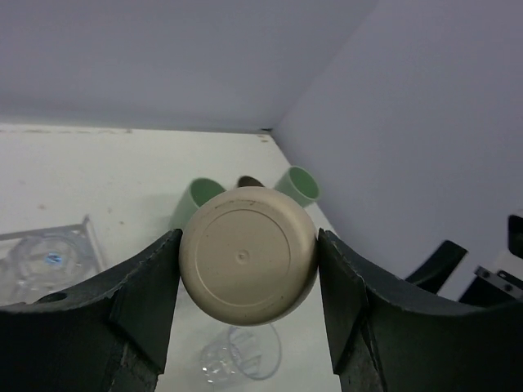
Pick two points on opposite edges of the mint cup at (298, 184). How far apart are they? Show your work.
True span ≈ 9.0 cm
Opposite edges: (284, 175), (319, 198)
Apparent span = sqrt((319 - 284)^2 + (198 - 175)^2) = 42 px
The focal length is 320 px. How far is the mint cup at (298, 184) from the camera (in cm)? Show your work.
Depth = focal length * true span / apparent span = 320 * 9.0 / 42 = 68.6 cm
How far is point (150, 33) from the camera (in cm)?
52.5
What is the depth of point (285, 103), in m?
0.93
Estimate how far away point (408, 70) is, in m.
0.75
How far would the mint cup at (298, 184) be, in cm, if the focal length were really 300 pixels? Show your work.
Depth = focal length * true span / apparent span = 300 * 9.0 / 42 = 64.3 cm
